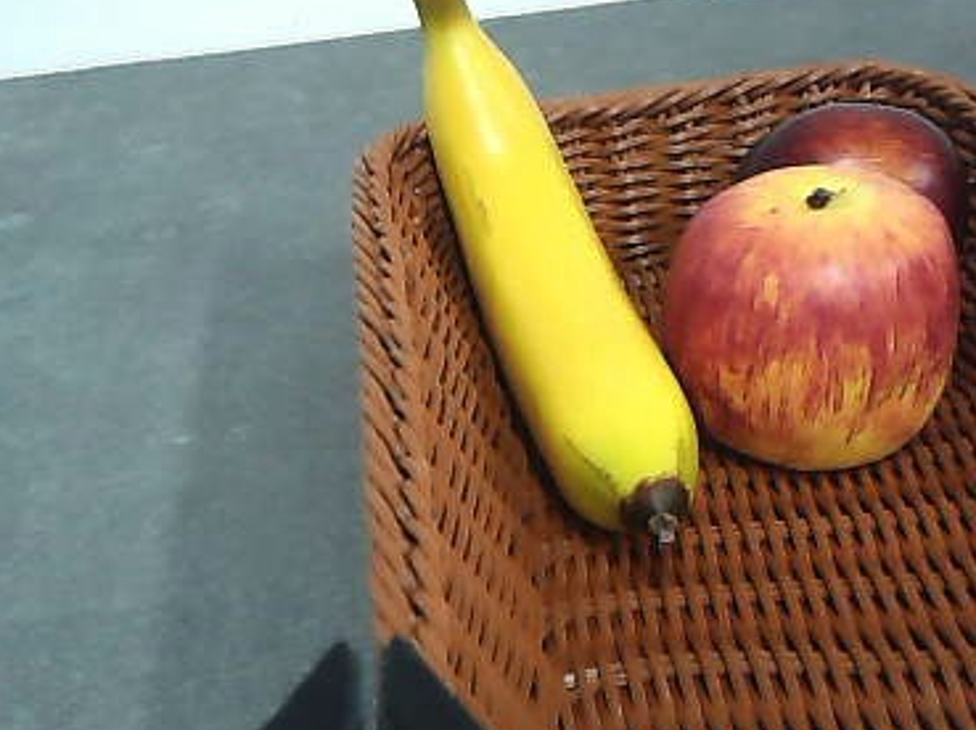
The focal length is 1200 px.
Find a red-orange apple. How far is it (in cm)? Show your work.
Location: (813, 313)
Opposite edges: (810, 165), (810, 469)
Apparent span = 469 − 165 = 304 px
Actual span ≈ 7.6 cm
Distance = focal length × actual span ÷ apparent span = 1200 × 7.6 ÷ 304 = 30.0 cm
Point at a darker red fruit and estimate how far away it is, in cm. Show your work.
Location: (863, 141)
Opposite edges: (774, 130), (961, 176)
Apparent span = √((961 − 774)² + (176 − 130)²) = 193 px
Actual span ≈ 5.1 cm
Distance = focal length × actual span ÷ apparent span = 1200 × 5.1 ÷ 193 = 31.7 cm
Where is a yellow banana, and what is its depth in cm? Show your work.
Location: (551, 268)
Opposite edges: (467, 265), (585, 206)
Apparent span = √((585 − 467)² + (265 − 206)²) = 132 px
Actual span ≈ 3.8 cm
Distance = focal length × actual span ÷ apparent span = 1200 × 3.8 ÷ 132 = 34.5 cm
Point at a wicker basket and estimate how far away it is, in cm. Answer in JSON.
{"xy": [773, 651], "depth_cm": 26.4}
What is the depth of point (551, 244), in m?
0.33
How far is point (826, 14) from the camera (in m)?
0.64
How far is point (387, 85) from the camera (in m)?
0.63
